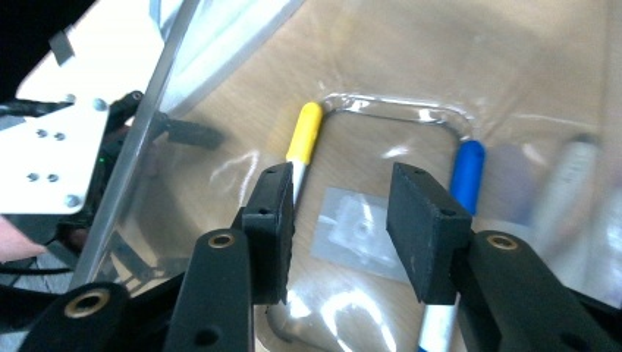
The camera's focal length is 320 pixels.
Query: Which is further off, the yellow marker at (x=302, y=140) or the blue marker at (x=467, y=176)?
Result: The yellow marker
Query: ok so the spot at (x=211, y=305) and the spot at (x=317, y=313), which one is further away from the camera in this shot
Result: The spot at (x=317, y=313)
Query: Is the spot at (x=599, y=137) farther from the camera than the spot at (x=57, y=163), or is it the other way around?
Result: The spot at (x=599, y=137)
